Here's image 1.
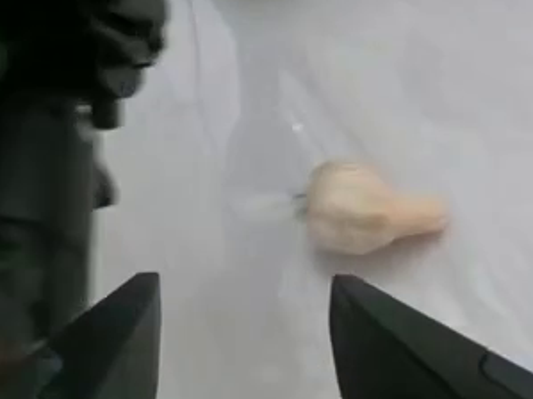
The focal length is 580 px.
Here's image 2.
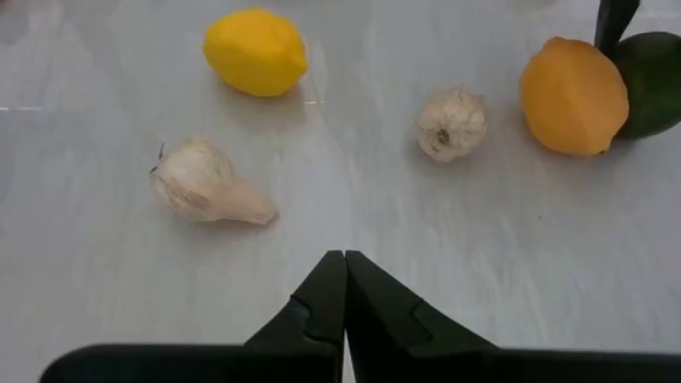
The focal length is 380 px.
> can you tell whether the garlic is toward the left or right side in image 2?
Left
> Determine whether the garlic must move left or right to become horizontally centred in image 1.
Left
